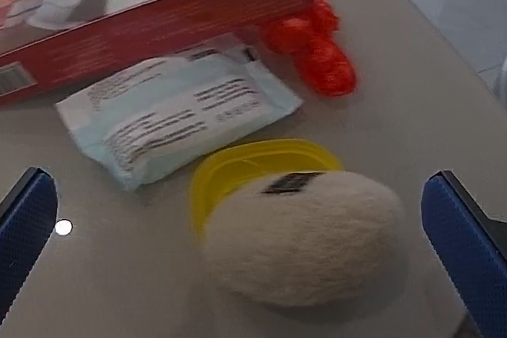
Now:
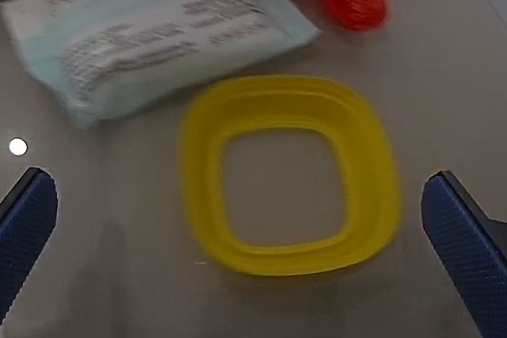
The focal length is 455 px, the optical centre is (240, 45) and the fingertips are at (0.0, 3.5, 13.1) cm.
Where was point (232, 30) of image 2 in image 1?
[233, 108]
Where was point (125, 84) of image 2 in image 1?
[156, 157]
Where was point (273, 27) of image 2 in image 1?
[265, 103]
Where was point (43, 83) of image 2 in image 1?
[96, 160]
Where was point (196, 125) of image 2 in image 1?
[203, 185]
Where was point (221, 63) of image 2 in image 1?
[228, 134]
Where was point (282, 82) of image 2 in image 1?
[270, 146]
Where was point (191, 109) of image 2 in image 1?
[198, 172]
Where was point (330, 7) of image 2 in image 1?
[311, 81]
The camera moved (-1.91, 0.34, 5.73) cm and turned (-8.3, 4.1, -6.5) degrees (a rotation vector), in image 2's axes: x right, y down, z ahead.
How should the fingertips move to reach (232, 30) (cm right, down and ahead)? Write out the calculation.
Match in image 1: (233, 108)
Lens distortion: small
Without the rotation = (233, 108) rotated by (8.3, -4.1, 6.5) degrees = (197, 39)
Parallax in x = 197 - 232 = -35 px
Pixels from centre = 197 - 240 = -43 px
Depth = (focal length * move right - pixels from centre * move ahead) / parallax = (455 * (-1.91) - (-43) * 5.73) / (-35) = (-869.05 - (-246.39)) / (-35) = -622.66 / (-35) = 17.8 cm
Right of the camera = (x - centre x) * depth / focal length = (232 - 240) * 17.8 / 455 = -0.3 cm
Down from the camera = (y - centre y) * depth / focal length = (30 - 45) * 17.8 / 455 = -0.6 cm
From the fingertips = (right, down, depth) - fingertips = (-0.3, -0.6, 17.8) - (0.0, 3.5, 13.1) = (-0.3, -4.1, 4.7) cm
Between the fingers? no
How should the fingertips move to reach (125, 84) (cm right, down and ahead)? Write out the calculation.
Match in image 1: (156, 157)
Lens distortion: small
Without the rotation = (156, 157) rotated by (8.3, -4.1, 6.5) degrees = (116, 79)
Parallax in x = 116 - 125 = -9 px, too small to triangulate
Depth by eye: about 16.4 cm
Right of the camera: about -4.3 cm
Down from the camera: about 1.4 cm
From the fingertips = (right, down, depth) - fingertips = (-4.3, 1.4, 16.4) - (0.0, 3.5, 13.1) = (-4.3, -2.1, 3.3) cm
Between the fingers? no
